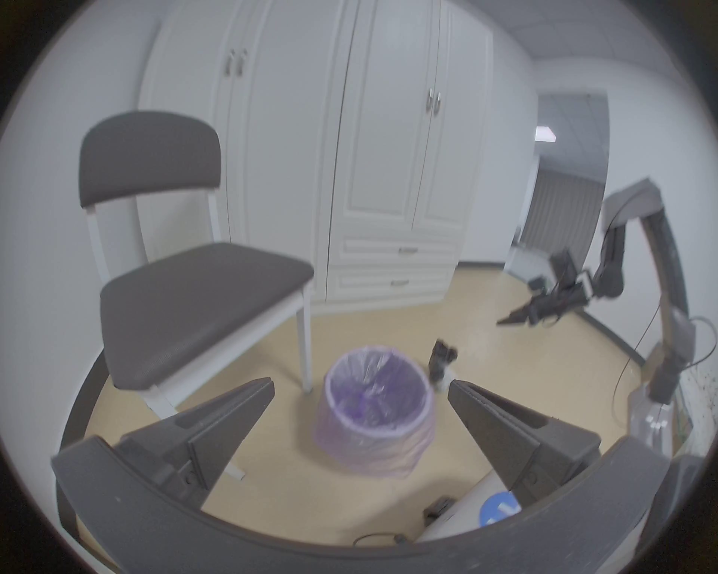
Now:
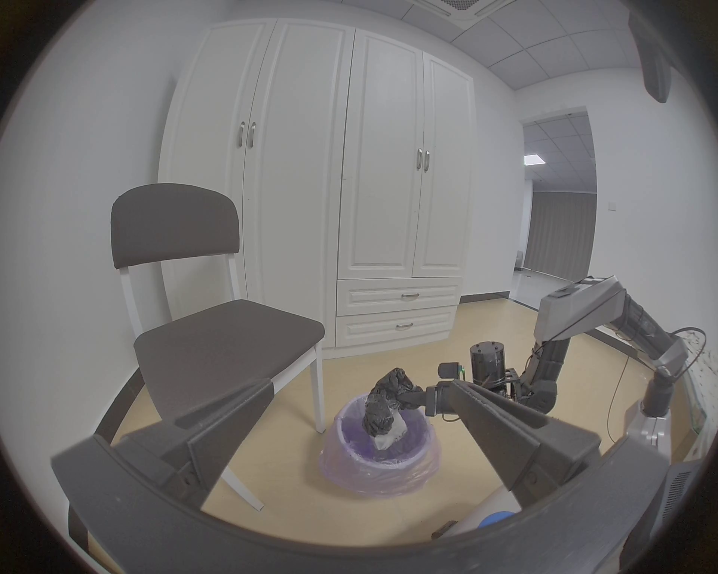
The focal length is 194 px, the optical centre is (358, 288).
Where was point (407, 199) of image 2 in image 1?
[413, 144]
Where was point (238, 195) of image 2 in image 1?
[222, 127]
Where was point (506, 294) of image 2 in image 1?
[501, 265]
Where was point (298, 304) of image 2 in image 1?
[286, 251]
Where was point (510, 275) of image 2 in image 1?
[507, 247]
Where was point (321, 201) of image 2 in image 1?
[317, 136]
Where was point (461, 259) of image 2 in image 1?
[465, 217]
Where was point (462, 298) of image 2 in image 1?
[460, 263]
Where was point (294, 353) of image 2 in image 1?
[274, 293]
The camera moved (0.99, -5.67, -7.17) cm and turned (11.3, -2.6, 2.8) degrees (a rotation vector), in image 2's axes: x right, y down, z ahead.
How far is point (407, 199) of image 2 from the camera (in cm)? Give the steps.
Match in image 1: (413, 144)
Lens distortion: too large to triangulate
Depth ≈ 86.6 cm
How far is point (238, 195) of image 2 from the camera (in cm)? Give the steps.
Match in image 1: (222, 127)
Lens distortion: too large to triangulate
Depth ≈ 64.1 cm
